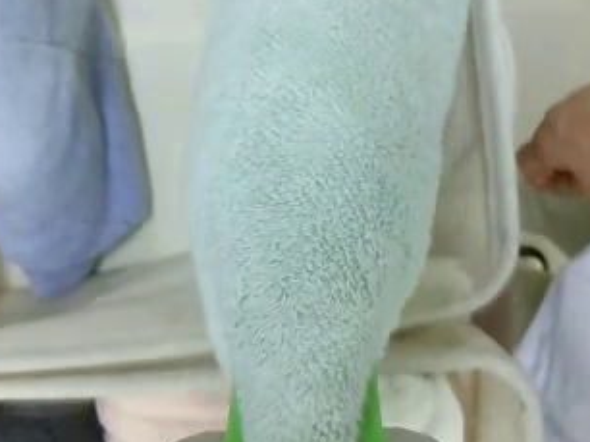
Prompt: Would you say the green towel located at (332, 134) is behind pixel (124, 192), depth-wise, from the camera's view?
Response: No

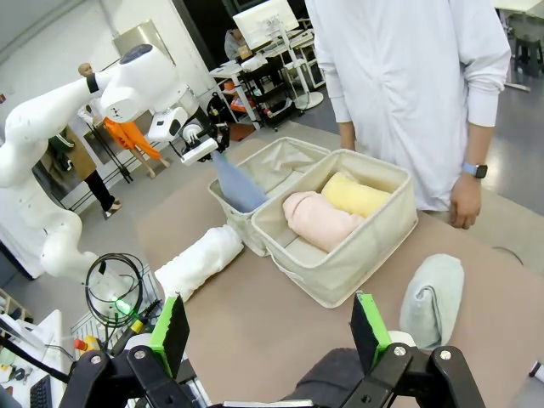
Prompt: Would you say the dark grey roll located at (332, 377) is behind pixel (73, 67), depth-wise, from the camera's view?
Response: No

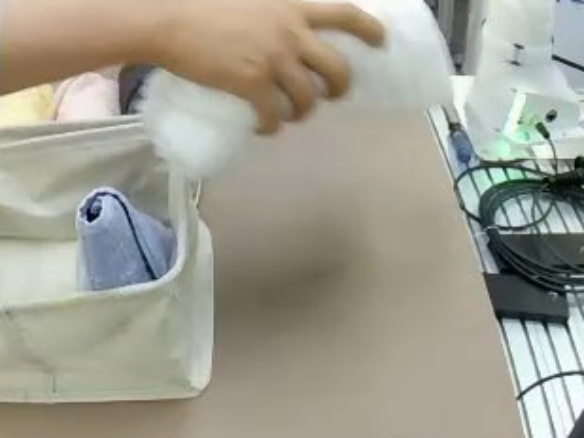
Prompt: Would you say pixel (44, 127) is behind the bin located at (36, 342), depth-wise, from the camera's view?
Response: Yes

